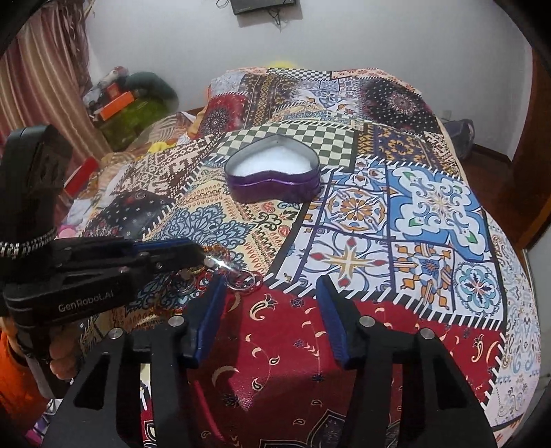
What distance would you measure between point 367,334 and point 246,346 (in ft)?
0.209

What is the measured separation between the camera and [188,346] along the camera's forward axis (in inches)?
2.52

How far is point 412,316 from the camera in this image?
10.3 centimetres

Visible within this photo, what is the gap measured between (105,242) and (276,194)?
16.6 cm

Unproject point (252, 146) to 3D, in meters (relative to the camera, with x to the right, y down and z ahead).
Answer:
(-0.019, -0.099, 0.245)

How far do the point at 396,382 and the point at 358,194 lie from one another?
7.00 inches

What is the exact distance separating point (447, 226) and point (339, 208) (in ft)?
0.392

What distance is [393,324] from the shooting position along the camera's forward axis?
97mm

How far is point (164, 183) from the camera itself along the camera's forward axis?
11.89 inches

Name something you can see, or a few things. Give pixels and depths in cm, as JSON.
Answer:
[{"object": "patchwork bedspread", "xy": [430, 206], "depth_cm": 17.8}]

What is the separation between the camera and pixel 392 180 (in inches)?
8.35

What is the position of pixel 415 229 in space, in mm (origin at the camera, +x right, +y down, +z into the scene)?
(136, 1, 163)

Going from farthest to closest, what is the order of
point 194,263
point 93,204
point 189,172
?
point 93,204
point 189,172
point 194,263

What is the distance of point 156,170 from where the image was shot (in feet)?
1.074

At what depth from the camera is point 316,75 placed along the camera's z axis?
63.2 cm

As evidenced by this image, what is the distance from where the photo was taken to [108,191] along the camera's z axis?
36.5 centimetres

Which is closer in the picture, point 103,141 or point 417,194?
point 417,194

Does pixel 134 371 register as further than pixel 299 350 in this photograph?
No
